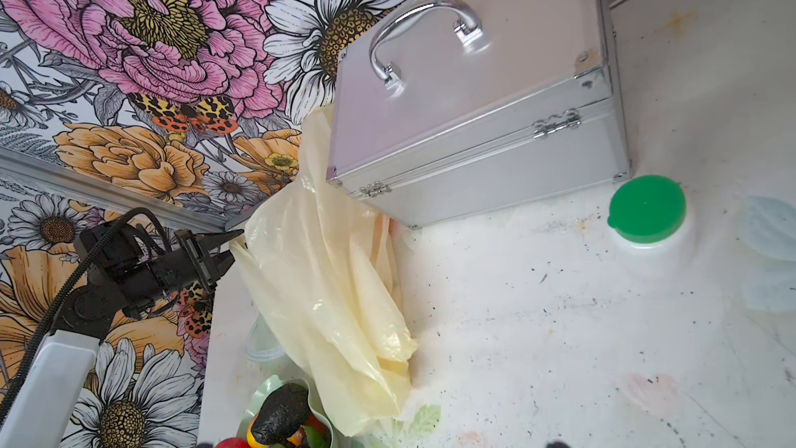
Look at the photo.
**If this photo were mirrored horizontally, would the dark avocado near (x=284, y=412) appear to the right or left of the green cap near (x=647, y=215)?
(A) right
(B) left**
(A)

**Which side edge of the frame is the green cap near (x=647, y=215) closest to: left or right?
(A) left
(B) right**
(B)

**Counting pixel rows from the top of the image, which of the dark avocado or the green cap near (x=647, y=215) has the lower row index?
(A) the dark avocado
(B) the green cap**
(B)

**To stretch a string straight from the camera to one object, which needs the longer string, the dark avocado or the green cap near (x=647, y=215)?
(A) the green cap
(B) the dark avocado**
(B)

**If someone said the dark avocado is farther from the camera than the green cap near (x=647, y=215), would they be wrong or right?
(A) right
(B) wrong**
(A)

